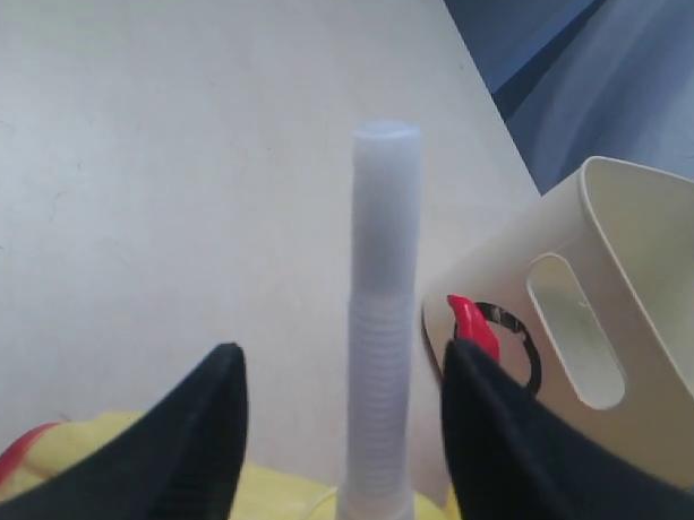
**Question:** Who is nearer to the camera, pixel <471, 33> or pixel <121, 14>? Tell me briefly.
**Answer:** Between pixel <471, 33> and pixel <121, 14>, the one more in the foreground is pixel <121, 14>.

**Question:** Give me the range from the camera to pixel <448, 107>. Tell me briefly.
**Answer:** Pixel <448, 107> has a depth from the camera of 0.572 m.

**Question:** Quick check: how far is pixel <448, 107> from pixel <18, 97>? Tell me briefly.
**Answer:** The distance separating pixel <448, 107> and pixel <18, 97> is roughly 0.401 m.

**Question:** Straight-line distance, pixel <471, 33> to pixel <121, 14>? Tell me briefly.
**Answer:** Measured in 3D, the distance from pixel <471, 33> to pixel <121, 14> is 0.876 m.

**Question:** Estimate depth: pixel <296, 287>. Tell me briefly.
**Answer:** Measured from the camera, pixel <296, 287> is 0.338 m away.

